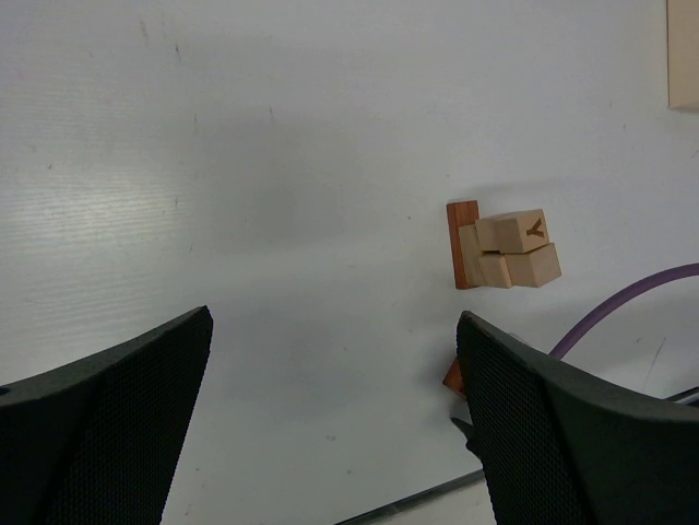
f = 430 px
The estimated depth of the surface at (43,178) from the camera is 311 millimeters.
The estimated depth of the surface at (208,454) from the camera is 357 millimeters.
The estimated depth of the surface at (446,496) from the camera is 445 millimeters.
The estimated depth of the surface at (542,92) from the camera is 491 millimeters.
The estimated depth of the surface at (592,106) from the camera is 524 millimeters.
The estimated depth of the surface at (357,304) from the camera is 407 millimeters.
